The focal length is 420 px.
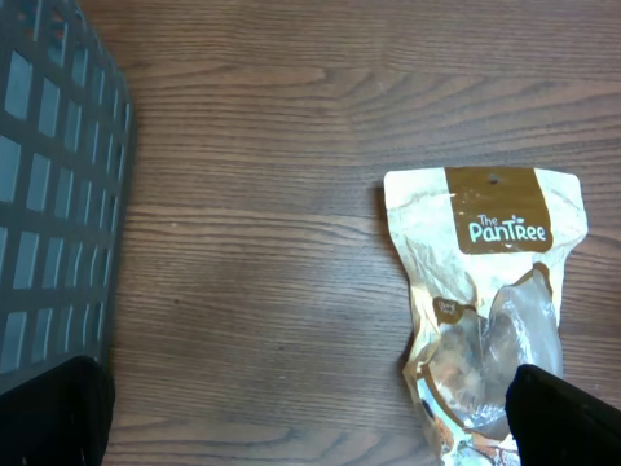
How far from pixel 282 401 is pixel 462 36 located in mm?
327

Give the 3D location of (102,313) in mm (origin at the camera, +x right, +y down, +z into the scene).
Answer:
(-149, 58, 299)

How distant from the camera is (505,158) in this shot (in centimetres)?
33.6

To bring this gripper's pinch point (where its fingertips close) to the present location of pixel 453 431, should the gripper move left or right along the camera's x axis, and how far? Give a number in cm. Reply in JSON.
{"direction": "right", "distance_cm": 9.3}

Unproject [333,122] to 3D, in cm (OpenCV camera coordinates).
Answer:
(1.8, -9.0, 34.1)

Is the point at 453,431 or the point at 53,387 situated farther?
the point at 453,431

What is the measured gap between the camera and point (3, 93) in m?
0.166

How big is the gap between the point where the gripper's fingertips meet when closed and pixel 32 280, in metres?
0.170

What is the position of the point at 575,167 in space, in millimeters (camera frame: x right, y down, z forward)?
(211, -52, 334)

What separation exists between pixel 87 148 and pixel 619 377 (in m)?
0.403

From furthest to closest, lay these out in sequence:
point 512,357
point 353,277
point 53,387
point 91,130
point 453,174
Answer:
point 353,277 > point 453,174 > point 512,357 > point 91,130 > point 53,387

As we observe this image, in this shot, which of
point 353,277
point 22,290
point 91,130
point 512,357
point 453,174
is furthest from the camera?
point 353,277

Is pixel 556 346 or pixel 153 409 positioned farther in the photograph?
pixel 153 409

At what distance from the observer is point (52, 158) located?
0.682ft

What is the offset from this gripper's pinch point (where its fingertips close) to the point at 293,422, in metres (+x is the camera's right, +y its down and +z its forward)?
(-0.011, 0.108, 0.218)

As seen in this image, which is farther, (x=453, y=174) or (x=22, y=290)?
(x=453, y=174)

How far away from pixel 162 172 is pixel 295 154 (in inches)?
4.28

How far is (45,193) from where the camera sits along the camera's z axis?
20.5 cm

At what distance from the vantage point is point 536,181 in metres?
0.300

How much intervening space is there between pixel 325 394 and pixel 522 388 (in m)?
0.244

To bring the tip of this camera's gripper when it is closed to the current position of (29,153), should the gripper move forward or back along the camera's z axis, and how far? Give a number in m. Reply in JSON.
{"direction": "forward", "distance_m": 0.092}

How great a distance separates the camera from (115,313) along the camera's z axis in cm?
32.5

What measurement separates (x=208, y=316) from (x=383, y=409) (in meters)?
0.150

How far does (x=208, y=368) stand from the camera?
319 millimetres

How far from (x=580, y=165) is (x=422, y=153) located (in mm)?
126

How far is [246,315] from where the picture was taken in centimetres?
32.4

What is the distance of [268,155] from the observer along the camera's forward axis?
1.111 feet
